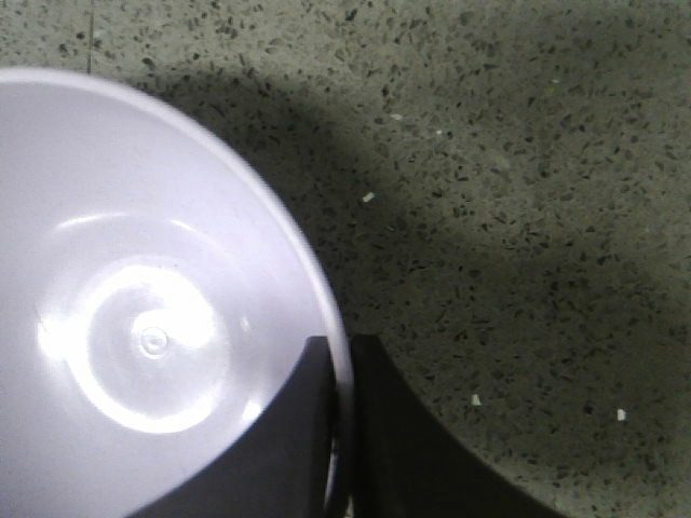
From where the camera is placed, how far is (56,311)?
158 millimetres

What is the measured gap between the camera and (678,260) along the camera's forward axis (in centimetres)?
15.5

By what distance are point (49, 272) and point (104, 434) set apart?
5.0 centimetres

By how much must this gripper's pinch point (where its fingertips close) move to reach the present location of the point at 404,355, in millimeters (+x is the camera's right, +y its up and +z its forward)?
(18, -5, 44)

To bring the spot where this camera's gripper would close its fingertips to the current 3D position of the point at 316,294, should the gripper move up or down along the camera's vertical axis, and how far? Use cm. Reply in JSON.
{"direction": "up", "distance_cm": 2.0}

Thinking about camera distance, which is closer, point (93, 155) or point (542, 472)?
point (93, 155)

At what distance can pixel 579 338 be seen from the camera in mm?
158

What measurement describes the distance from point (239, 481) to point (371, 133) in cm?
11.7

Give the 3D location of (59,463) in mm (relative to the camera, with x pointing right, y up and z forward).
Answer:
(-79, -62, 151)

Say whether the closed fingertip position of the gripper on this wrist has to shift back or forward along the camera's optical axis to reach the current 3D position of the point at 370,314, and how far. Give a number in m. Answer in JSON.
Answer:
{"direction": "forward", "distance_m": 0.045}

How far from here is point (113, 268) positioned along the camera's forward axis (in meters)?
0.157

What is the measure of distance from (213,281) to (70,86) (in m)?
0.065

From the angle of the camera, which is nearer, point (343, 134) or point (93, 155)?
point (93, 155)

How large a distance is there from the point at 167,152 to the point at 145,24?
6.2 centimetres

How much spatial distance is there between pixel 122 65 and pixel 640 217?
0.526 feet

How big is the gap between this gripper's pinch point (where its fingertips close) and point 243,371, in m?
0.044

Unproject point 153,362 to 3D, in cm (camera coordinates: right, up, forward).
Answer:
(-5.6, -3.5, 15.9)

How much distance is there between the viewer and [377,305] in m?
0.165

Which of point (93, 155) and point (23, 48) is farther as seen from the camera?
point (23, 48)

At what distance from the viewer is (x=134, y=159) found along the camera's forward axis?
0.131 meters

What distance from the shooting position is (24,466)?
148 mm

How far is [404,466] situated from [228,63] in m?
0.133

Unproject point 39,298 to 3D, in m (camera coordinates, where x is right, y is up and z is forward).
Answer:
(-0.088, -0.016, 0.156)

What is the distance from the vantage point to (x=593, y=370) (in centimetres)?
15.8

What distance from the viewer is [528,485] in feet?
0.528
